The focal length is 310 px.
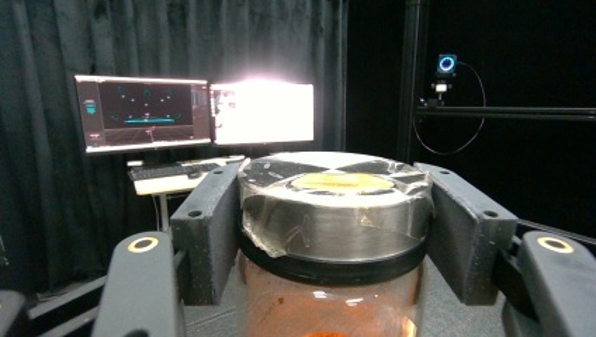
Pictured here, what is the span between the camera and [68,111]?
1643 millimetres

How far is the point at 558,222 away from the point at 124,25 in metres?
2.233

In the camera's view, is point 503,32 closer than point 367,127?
Yes

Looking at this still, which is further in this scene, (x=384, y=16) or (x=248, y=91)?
(x=248, y=91)

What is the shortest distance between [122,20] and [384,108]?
1531mm

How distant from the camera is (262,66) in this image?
83.85 inches

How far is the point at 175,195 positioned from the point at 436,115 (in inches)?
59.48

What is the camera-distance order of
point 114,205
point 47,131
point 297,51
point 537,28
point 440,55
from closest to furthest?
point 537,28 → point 440,55 → point 47,131 → point 114,205 → point 297,51

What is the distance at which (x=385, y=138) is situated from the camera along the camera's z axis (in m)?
1.536

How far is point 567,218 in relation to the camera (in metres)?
1.026

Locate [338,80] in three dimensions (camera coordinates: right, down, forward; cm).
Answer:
(33.1, -69.4, 241.0)

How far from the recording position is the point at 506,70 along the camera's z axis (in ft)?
3.836

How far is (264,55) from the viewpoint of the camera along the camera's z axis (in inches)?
83.70

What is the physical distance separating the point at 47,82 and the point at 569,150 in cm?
231.8

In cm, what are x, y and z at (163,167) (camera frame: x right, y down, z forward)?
(-73.5, -0.2, 168.7)

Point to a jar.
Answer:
(333, 239)

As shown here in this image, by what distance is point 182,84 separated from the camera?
173.8 cm

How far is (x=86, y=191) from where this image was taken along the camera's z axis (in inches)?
68.72
